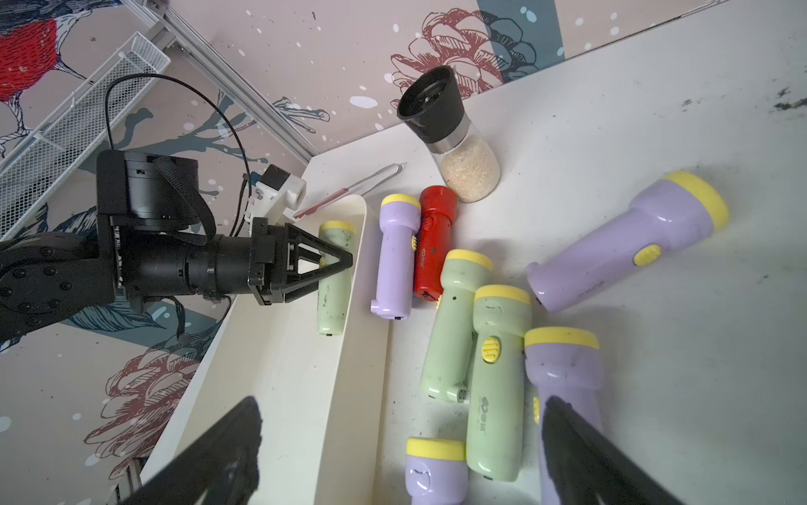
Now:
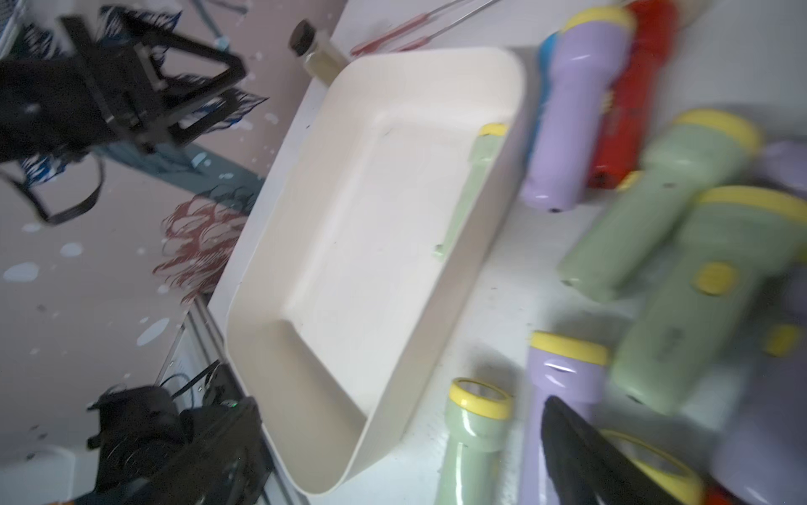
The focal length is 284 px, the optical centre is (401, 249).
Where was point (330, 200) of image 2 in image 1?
[269, 337]
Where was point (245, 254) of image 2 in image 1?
[190, 403]
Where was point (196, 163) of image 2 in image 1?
[155, 317]
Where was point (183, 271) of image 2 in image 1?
[121, 434]
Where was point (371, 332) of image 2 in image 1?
[295, 470]
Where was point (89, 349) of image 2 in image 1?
out of view
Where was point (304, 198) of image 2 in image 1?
[242, 339]
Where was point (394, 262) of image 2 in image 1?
[318, 390]
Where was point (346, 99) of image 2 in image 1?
hidden
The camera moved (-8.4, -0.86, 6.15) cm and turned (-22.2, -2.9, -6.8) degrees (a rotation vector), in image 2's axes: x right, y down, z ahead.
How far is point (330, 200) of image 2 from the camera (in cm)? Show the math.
Same point in image 1: (269, 337)
Lens distortion: small
Without the rotation = (269, 337) rotated by (22.2, 2.9, 6.8) degrees = (287, 209)
Shift in x = 287 - 330 = -43 px
Pixels from centre = 287 - 401 = -114 px
Depth = (focal length · move right - pixels from centre · move ahead) / shift = (284 · (-8.4) - (-114) · 6.15) / (-43) = (-2385.6 - (-701.1)) / (-43) = -1684.5 / (-43) = 39.2 cm
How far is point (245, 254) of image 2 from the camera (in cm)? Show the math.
Same point in image 1: (190, 403)
Lens distortion: small, but non-square pixels can throw off triangulation
Estimated depth ≈ 53.3 cm
